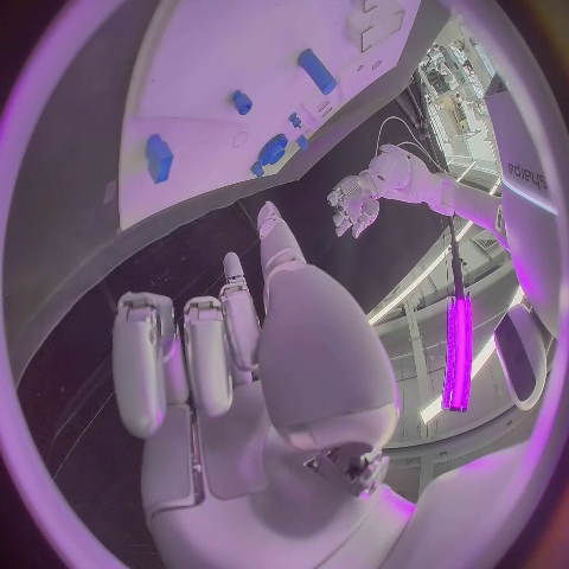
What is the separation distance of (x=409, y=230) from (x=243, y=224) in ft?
4.312

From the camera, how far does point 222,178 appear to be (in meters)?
0.230

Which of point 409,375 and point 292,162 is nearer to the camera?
point 292,162

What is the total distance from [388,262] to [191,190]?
4.654ft

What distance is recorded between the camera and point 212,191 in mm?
245

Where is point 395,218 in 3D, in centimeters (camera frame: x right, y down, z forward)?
(91.3, -41.6, 102.5)

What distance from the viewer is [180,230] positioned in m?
0.639

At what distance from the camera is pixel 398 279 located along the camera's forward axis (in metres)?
1.198

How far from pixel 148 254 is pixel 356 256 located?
1.302m

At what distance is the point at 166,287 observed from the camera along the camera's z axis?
1.958 feet

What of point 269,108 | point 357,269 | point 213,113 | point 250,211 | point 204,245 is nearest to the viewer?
point 213,113

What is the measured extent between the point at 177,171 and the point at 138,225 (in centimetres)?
7.5

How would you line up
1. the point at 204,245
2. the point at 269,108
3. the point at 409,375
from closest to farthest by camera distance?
1. the point at 269,108
2. the point at 204,245
3. the point at 409,375

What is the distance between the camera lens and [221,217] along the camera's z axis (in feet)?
2.609

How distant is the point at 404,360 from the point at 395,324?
0.618 meters

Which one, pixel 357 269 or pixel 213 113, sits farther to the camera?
pixel 357 269

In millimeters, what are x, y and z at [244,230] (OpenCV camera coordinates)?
(-204, -256, 913)

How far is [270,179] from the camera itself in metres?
0.451

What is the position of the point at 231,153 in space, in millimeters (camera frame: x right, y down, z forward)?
(-66, -145, 188)

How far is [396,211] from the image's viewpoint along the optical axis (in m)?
1.003

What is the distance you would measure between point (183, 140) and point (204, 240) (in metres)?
0.693

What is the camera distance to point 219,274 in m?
0.795

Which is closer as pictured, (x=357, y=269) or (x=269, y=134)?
(x=269, y=134)
